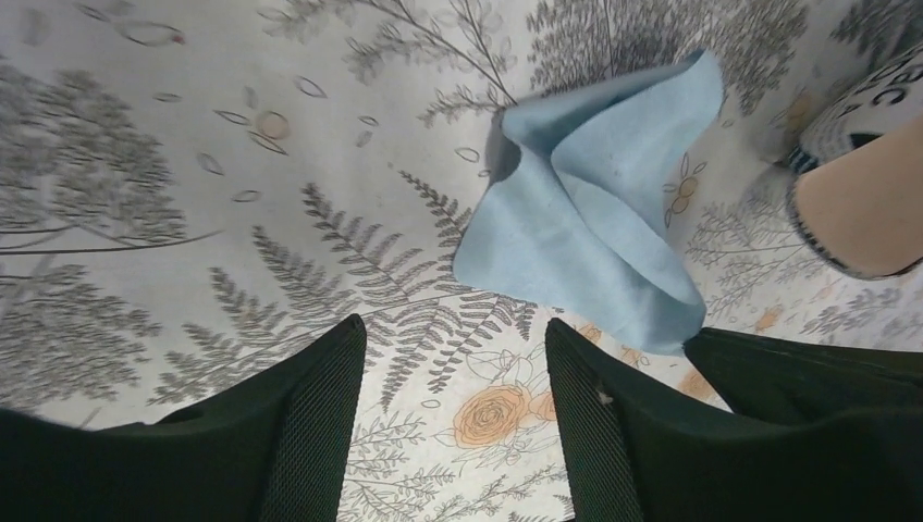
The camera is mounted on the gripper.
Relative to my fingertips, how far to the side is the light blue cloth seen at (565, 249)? 0.042 m to the right
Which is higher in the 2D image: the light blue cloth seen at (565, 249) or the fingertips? the light blue cloth seen at (565, 249)
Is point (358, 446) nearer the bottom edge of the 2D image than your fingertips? yes
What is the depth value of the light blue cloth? 0.183 m
